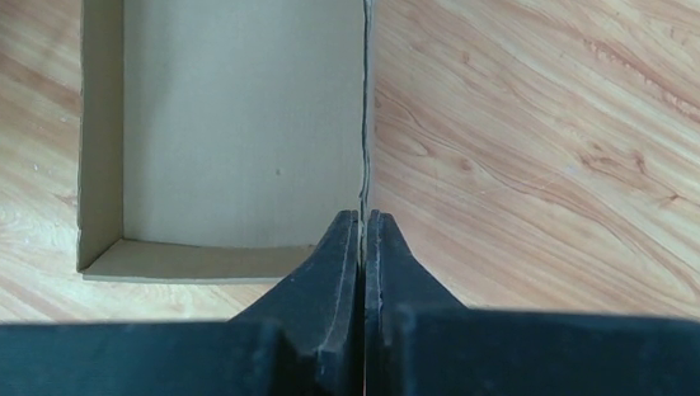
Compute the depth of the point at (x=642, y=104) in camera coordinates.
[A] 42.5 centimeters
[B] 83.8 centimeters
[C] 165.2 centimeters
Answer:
A
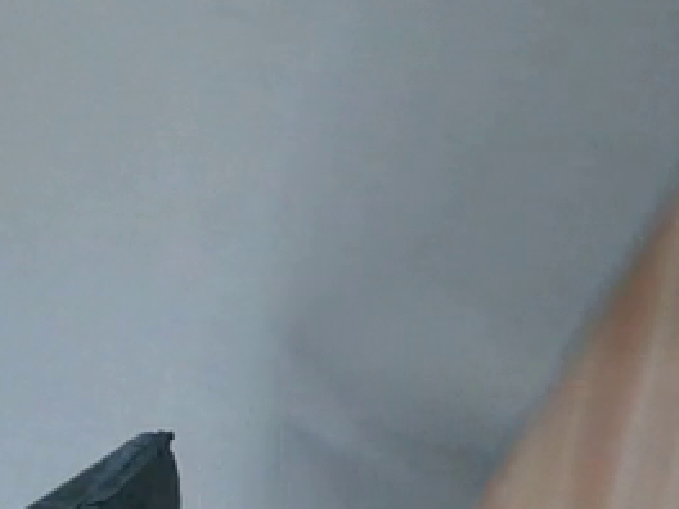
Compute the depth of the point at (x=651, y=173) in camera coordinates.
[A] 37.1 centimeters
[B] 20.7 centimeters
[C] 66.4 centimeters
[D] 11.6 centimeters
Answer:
B
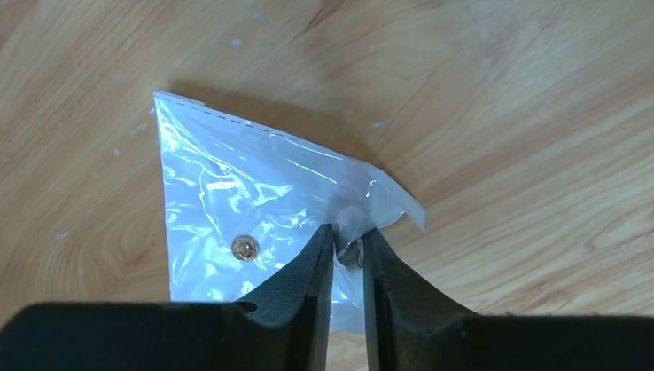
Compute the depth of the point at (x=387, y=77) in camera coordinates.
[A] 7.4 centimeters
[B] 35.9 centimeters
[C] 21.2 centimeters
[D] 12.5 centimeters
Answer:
D
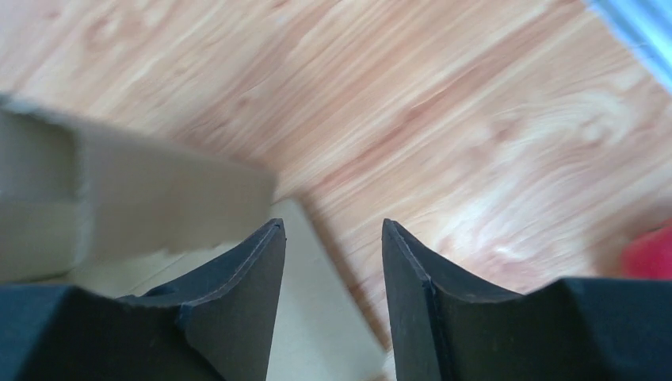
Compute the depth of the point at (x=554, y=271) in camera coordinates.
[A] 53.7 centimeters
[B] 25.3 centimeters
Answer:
B
